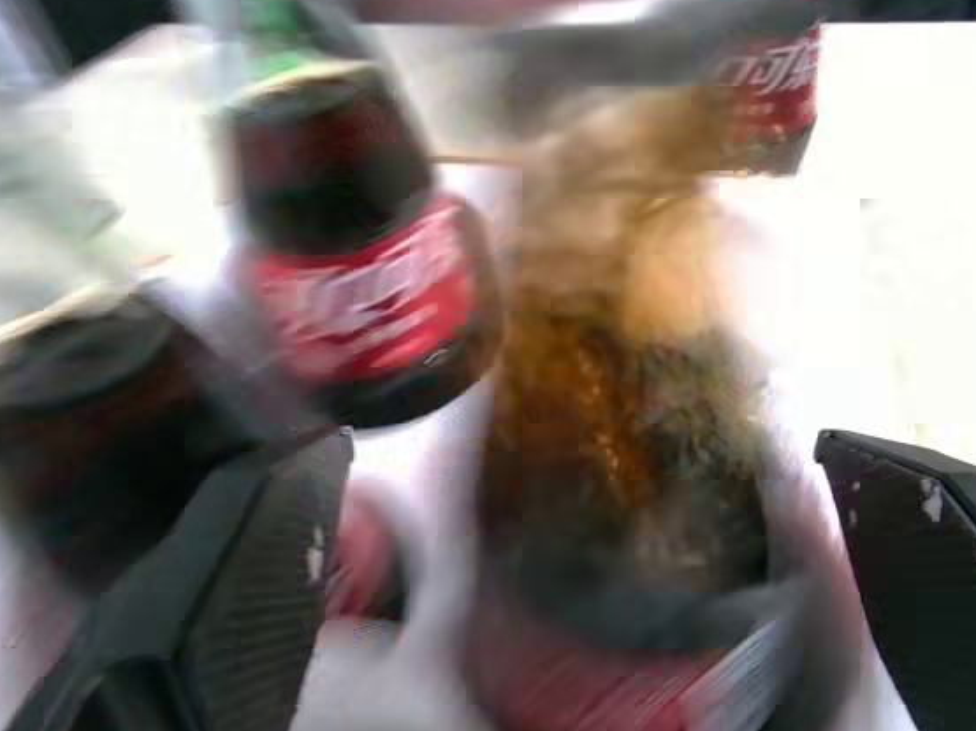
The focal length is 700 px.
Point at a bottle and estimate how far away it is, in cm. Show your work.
Pixel: (368, 276)
Edges: (247, 236), (423, 151)
Apparent size = sqrt((423 - 247)^2 + (236 - 151)^2) = 195 px
Real size: about 4.6 cm
Distance from the camera = focal length * real size / apparent size = 700 * 4.6 / 195 = 16.5 cm
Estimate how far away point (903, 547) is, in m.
0.08
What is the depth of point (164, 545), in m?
0.07
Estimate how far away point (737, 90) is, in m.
0.25
